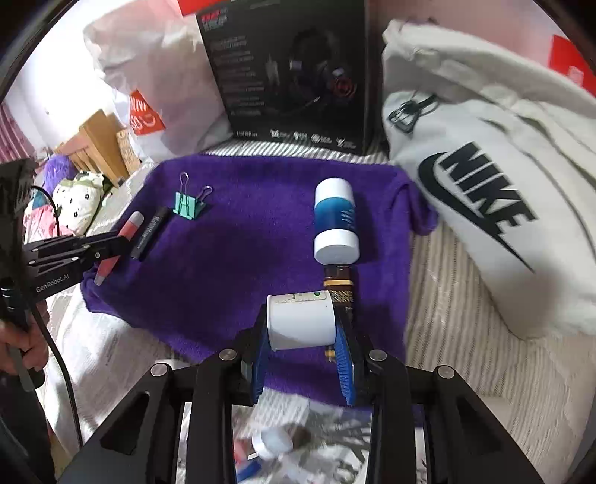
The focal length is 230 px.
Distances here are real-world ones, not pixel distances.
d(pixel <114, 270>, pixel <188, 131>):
23 centimeters
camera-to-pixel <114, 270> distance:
22 centimeters
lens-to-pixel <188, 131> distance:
29 centimeters
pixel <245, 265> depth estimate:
21 centimeters
